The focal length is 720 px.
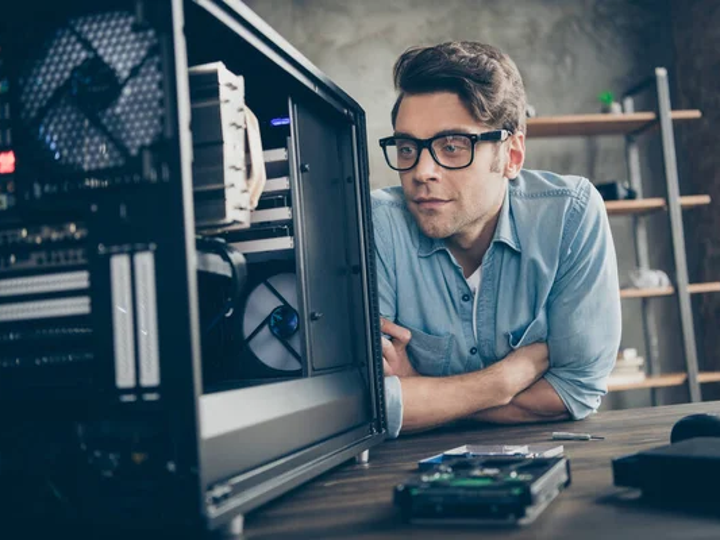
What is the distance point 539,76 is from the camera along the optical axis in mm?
3820

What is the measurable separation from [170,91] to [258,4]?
3638 millimetres

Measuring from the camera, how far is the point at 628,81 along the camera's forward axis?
384 centimetres

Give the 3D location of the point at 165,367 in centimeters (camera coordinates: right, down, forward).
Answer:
(-12, 6, 47)

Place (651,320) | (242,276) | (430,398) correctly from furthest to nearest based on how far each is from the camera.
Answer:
(651,320) → (430,398) → (242,276)

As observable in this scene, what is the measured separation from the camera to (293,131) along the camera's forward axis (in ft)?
2.53

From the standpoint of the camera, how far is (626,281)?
360 cm

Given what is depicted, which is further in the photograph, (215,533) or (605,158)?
(605,158)

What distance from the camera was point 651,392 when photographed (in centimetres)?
351

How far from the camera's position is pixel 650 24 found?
385 cm

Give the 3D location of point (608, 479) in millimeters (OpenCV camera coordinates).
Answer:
(217, 184, 629)

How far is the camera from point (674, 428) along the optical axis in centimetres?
71

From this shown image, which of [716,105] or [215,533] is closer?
[215,533]

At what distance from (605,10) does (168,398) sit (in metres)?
3.96

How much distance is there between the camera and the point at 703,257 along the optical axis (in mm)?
3648

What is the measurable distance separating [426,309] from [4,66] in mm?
1089

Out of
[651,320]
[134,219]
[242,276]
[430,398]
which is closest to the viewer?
[134,219]

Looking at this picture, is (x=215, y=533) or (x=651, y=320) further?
(x=651, y=320)

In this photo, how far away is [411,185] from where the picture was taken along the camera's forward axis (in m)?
1.44

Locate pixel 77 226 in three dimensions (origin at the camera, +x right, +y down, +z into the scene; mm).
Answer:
(-191, -30, 495)

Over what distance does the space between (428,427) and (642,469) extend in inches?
26.8

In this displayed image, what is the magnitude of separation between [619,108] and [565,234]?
2.12 metres

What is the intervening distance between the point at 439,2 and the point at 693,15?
1.29 m
